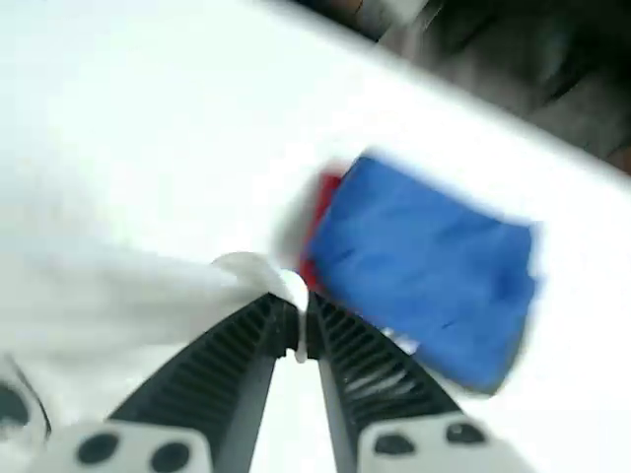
Taking the surface at [305, 452] as the closer one, how much farther is the surface at [260, 93]?
Approx. 2.8 inches
How far is the surface at [494, 263] from me, looking through this camera?
Approx. 13.6 inches
distance from camera to the surface at [290, 452]?
Approx. 11.7 inches
